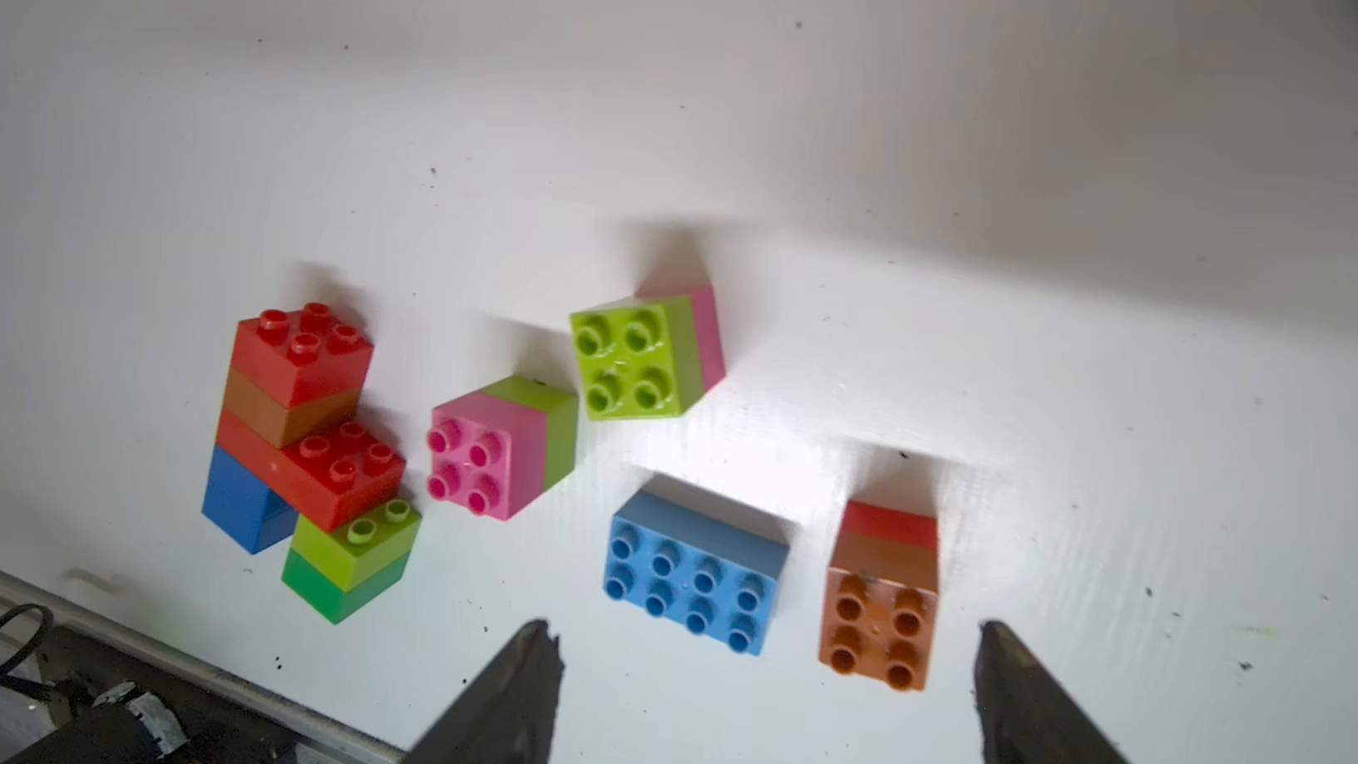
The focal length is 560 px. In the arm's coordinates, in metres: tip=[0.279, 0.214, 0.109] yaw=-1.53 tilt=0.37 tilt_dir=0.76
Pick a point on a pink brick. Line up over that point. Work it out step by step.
Pink brick: pixel (488, 434)
Spot straight below the gripper: (838, 449)
Error right in the picture ≈ -0.113 m
Error up in the picture ≈ 0.006 m
Picture right, in the arm's axes = (cos(yaw), sin(yaw)) = (cos(-1.53), sin(-1.53)) = (0.041, -0.999)
Picture up, in the arm's axes = (-sin(yaw), cos(yaw)) = (0.999, 0.041)
Move = error right · picture right + error up · picture up = -0.113 · (0.041, -0.999) + 0.006 · (0.999, 0.041) = (0.001, 0.113) m
New position = tip + move = (0.279, 0.214) + (0.001, 0.113) = (0.280, 0.327) m
Distance to move = √(0.001² + 0.113²) = 0.113 m
Lined up already (within 0.02 m)? 0.113 ≥ 0.02, so no
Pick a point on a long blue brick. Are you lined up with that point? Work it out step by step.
Long blue brick: pixel (677, 552)
Spot straight below the gripper: (838, 449)
Error right in the picture ≈ -0.052 m
Error up in the picture ≈ -0.034 m
Picture right, in the arm's axes = (cos(yaw), sin(yaw)) = (cos(-1.53), sin(-1.53)) = (0.041, -0.999)
Picture up, in the arm's axes = (-sin(yaw), cos(yaw)) = (0.999, 0.041)
Move = error right · picture right + error up · picture up = -0.052 · (0.041, -0.999) + (-0.034) · (0.999, 0.041) = (-0.036, 0.051) m
New position = tip + move = (0.279, 0.214) + (-0.036, 0.051) = (0.243, 0.265) m
Distance to move = √((-0.036)² + 0.051²) = 0.062 m
Lined up (within 0.02 m)? 0.062 ≥ 0.02, so no
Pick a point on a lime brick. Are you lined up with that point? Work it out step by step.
Lime brick: pixel (349, 552)
Spot straight below the gripper: (838, 449)
Error right in the picture ≈ -0.191 m
Error up in the picture ≈ -0.050 m
Picture right, in the arm's axes = (cos(yaw), sin(yaw)) = (cos(-1.53), sin(-1.53)) = (0.041, -0.999)
Picture up, in the arm's axes = (-sin(yaw), cos(yaw)) = (0.999, 0.041)
Move = error right · picture right + error up · picture up = -0.191 · (0.041, -0.999) + (-0.050) · (0.999, 0.041) = (-0.058, 0.189) m
New position = tip + move = (0.279, 0.214) + (-0.058, 0.189) = (0.221, 0.403) m
Distance to move = √((-0.058)² + 0.189²) = 0.198 m
Lined up (within 0.02 m)? 0.198 ≥ 0.02, so no
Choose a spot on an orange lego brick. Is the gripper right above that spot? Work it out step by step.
Orange lego brick: pixel (283, 424)
Spot straight below the gripper: (838, 449)
Error right in the picture ≈ -0.214 m
Error up in the picture ≈ -0.001 m
Picture right, in the arm's axes = (cos(yaw), sin(yaw)) = (cos(-1.53), sin(-1.53)) = (0.041, -0.999)
Picture up, in the arm's axes = (-sin(yaw), cos(yaw)) = (0.999, 0.041)
Move = error right · picture right + error up · picture up = -0.214 · (0.041, -0.999) + (-0.001) · (0.999, 0.041) = (-0.010, 0.214) m
New position = tip + move = (0.279, 0.214) + (-0.010, 0.214) = (0.269, 0.428) m
Distance to move = √((-0.010)² + 0.214²) = 0.214 m
Lined up (within 0.02 m)? 0.214 ≥ 0.02, so no
